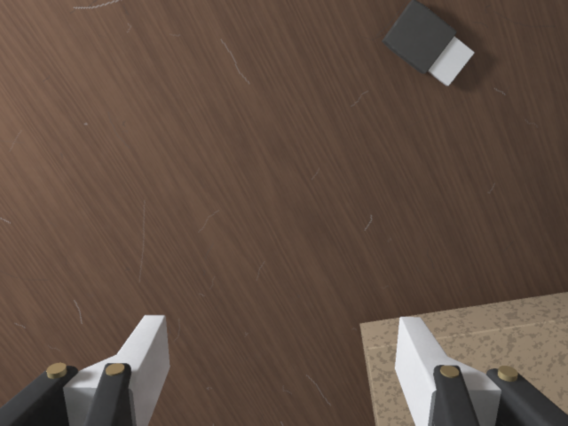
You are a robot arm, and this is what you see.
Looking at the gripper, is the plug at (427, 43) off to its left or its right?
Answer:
right
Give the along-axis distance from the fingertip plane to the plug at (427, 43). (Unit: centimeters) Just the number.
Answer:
15.5
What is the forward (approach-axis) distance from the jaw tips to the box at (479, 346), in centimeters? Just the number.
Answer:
13.2
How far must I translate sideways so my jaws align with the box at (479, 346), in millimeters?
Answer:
right: 129
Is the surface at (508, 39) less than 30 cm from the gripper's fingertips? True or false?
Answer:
True.
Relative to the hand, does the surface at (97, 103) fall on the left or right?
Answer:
left
